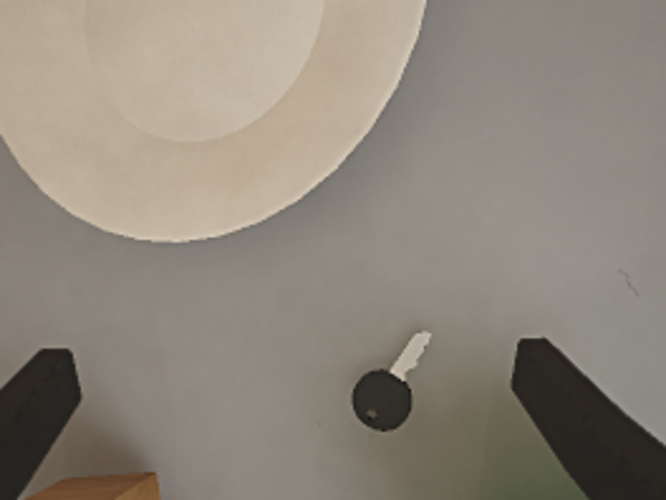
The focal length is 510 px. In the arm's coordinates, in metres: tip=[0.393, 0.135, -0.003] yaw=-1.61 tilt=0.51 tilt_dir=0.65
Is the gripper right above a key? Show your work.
Key: at (389, 390)
Where the gripper would land: (383, 320)
Gap right in the image ≈ 0.003 m
Gap up in the image ≈ -0.025 m
Image right, in the arm's axes = (cos(yaw), sin(yaw)) = (cos(-1.61), sin(-1.61)) = (-0.039, -0.999)
Image up, in the arm's axes = (-sin(yaw), cos(yaw)) = (0.999, -0.039)
Move = gap right × image right + gap up × image up = 0.003 × (-0.039, -0.999) + (-0.025) × (0.999, -0.039) = (-0.025, -0.002) m
New position = tip + move = (0.393, 0.135) + (-0.025, -0.002) = (0.368, 0.133) m
Length of the move = √((-0.025)² + (-0.002)²) = 0.025 m
Lined up (within 0.02 m)? 0.025 ≥ 0.02, so no
